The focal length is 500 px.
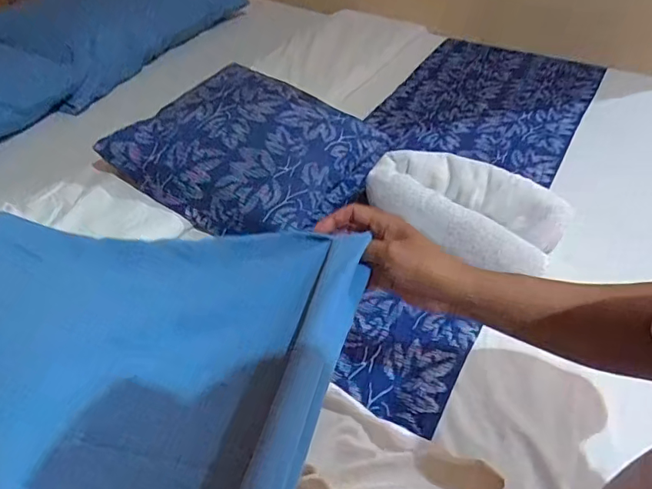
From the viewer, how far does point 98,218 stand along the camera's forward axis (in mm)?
803

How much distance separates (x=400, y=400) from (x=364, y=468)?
0.186 m

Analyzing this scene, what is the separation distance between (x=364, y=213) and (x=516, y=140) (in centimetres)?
64.8

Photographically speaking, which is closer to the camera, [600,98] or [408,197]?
[408,197]

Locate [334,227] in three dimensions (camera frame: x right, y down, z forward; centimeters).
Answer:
(0.7, -1.6, 46.2)

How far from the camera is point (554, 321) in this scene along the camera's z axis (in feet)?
1.350

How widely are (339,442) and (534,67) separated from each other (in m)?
1.105

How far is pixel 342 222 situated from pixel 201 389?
18.8cm

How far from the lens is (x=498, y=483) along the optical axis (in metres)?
0.438

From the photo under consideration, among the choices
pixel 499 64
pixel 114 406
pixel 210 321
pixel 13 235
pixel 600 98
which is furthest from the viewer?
pixel 499 64

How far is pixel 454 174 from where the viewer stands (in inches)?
30.33

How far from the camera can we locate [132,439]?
0.366 m

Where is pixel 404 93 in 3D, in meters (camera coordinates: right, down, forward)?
(0.176, -0.341, 1.127)

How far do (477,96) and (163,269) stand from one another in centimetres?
84.6

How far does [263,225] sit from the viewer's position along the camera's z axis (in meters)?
0.748

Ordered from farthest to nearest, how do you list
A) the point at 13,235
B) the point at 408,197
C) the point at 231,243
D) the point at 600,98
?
the point at 600,98 > the point at 408,197 > the point at 13,235 > the point at 231,243

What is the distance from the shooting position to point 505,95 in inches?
43.20

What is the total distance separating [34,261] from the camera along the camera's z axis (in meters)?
0.551

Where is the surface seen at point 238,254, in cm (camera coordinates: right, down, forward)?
(-8.3, 1.0, 47.5)

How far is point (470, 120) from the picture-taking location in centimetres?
102.2

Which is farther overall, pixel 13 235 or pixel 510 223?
pixel 510 223

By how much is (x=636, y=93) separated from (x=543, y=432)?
96.2cm
